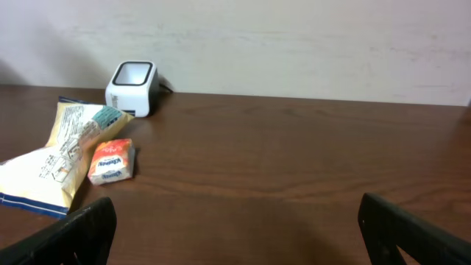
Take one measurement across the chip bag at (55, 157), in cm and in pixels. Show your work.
Physical size: about 18.4 cm
Edges: (20, 208), (92, 104)
Size in the image = sqrt((92 - 20)^2 + (208 - 104)^2) = 126 px
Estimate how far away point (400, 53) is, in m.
0.531
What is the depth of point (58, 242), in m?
0.065
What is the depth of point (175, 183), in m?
0.336
